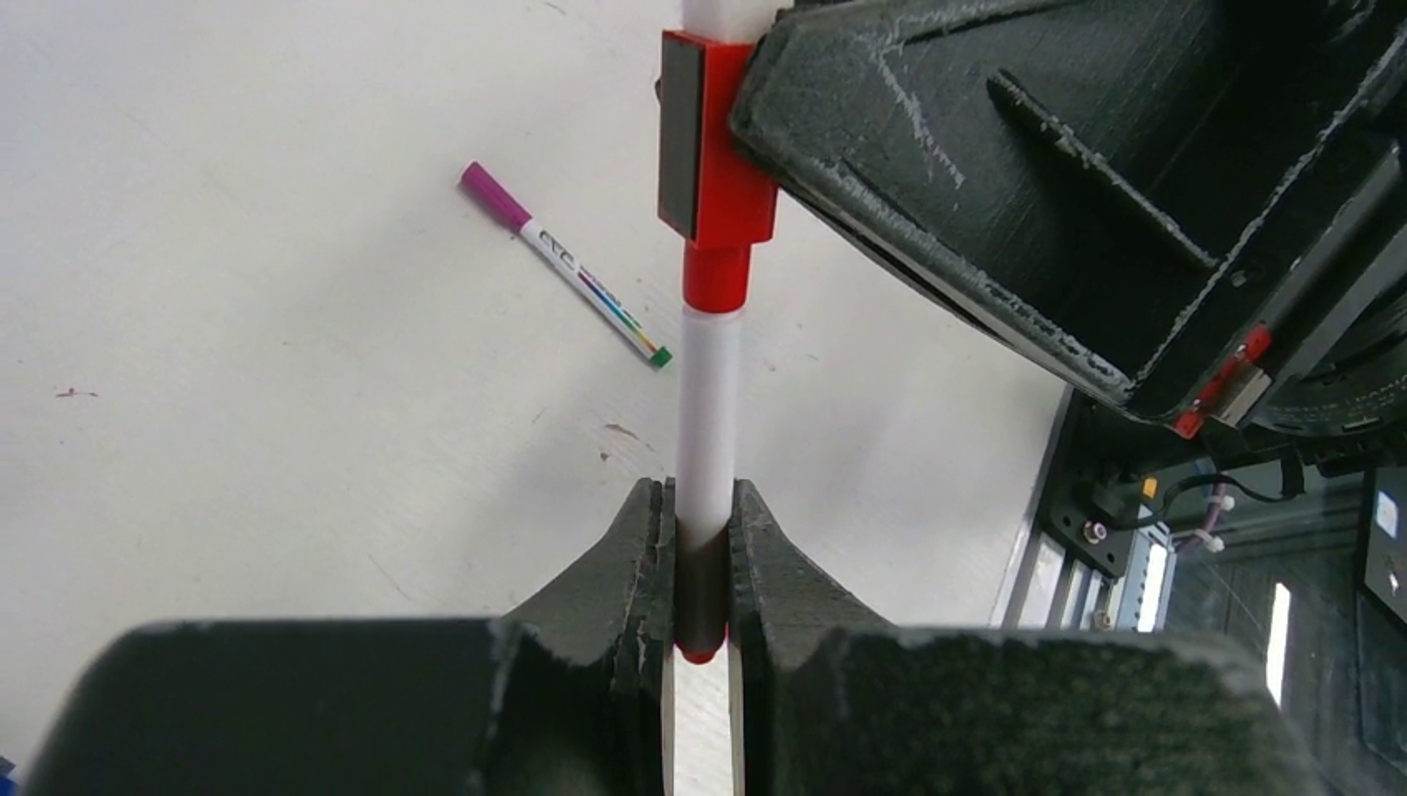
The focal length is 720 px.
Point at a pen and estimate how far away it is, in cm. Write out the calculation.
Pixel: (477, 181)
Edge pixels: (466, 170), (664, 364)
Apparent span = sqrt((664 - 466)^2 + (364 - 170)^2) = 277 px
Physical span ≈ 13.6 cm
Depth = focal length * physical span / apparent span = 720 * 13.6 / 277 = 35.4 cm
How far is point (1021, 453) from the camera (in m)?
0.462
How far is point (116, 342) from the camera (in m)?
0.275
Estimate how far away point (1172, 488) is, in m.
0.501
